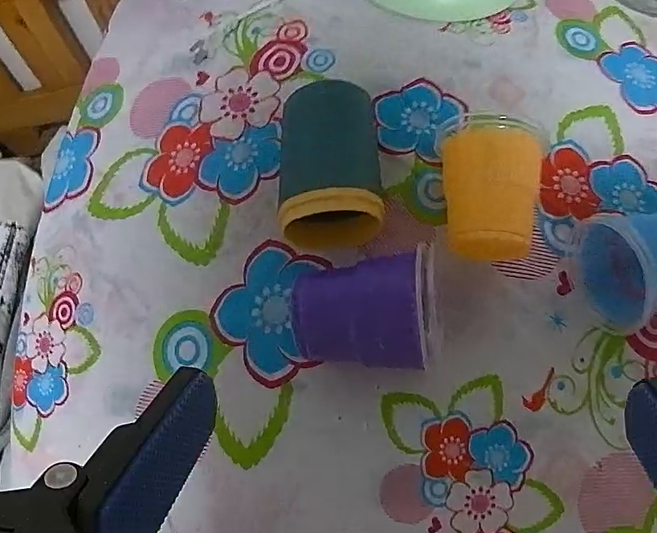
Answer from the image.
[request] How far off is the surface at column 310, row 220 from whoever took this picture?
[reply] That's 33.5 cm.
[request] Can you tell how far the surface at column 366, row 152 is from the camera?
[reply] About 31.0 cm.
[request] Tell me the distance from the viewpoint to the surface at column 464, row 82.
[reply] Around 37.8 cm.
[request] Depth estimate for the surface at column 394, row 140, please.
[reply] 36.3 cm, roughly.
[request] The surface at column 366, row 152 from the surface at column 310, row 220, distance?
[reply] roughly 6.0 cm
